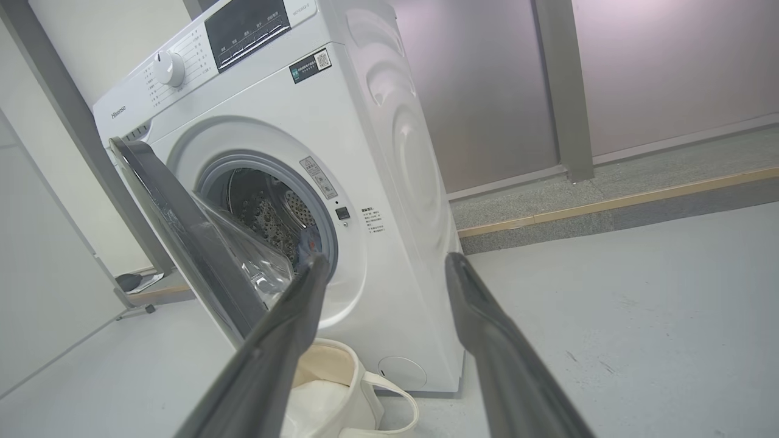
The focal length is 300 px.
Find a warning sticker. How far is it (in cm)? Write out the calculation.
Position in the image: (309, 165)
Opposite edges: (304, 158), (333, 197)
Apparent span = sqrt((333 - 304)**2 + (197 - 158)**2) = 49 px
Real span ~ 8.1 cm
Depth = focal length * real span / apparent span = 300 * 8.1 / 49 = 49.6 cm
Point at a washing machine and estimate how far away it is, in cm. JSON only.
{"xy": [269, 108], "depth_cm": 47.7}
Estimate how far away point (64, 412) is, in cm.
109.7
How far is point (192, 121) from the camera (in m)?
0.531
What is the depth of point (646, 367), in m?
0.573
